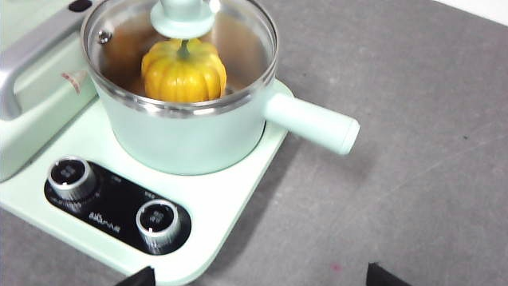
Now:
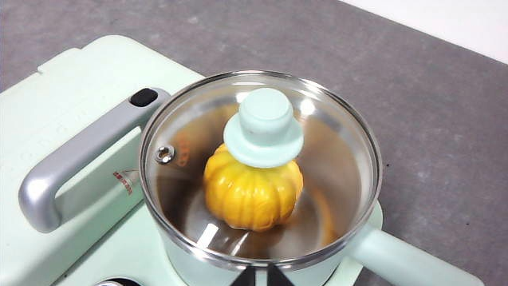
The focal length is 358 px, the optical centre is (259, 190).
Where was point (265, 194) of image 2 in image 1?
[194, 79]
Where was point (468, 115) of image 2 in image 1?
[371, 31]
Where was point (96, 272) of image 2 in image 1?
[58, 155]
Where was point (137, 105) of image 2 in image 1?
[75, 10]
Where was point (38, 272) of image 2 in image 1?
[7, 154]
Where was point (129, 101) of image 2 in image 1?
[68, 8]
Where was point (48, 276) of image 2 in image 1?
[16, 159]
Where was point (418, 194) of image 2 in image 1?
[329, 95]
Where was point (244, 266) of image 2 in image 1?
[176, 111]
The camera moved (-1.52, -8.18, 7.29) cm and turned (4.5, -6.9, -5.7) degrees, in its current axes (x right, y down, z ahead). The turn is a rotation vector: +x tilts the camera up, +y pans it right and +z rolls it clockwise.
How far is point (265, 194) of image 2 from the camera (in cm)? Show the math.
Match in image 1: (194, 79)
Lens distortion: small
With the camera's turn undone = (194, 79) rotated by (-4.5, 6.9, 5.7) degrees = (248, 107)
Shift in y = 107 - 194 = -87 px
Pixels from centre = 107 - 190 = -83 px
Depth = (focal length · move down - pixels from centre · move ahead) / shift = (358 · (-8.18) - (-83) · 7.29) / (-87) = (-2928.44 - (-605.07)) / (-87) = -2323.37 / (-87) = 26.7 cm
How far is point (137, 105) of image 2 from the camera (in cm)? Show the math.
Match in image 1: (75, 10)
Lens distortion: small
With the camera's turn undone = (75, 10) rotated by (-4.5, 6.9, 5.7) degrees = (147, 38)
Shift in y = 38 - 105 = -67 px
Pixels from centre = 38 - 190 = -152 px
Depth = (focal length · move down - pixels from centre · move ahead) / shift = (358 · (-8.18) - (-152) · 7.29) / (-67) = (-2928.44 - (-1108.08)) / (-67) = -1820.36 / (-67) = 27.2 cm
